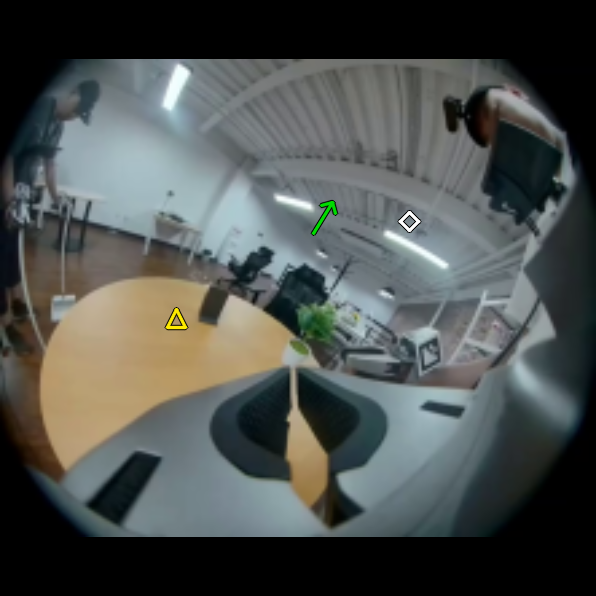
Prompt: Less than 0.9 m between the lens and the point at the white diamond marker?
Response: Nope

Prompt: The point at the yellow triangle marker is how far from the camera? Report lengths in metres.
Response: Approximately 0.43 m

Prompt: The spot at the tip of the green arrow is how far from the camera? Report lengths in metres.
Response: Approximately 3.35 m

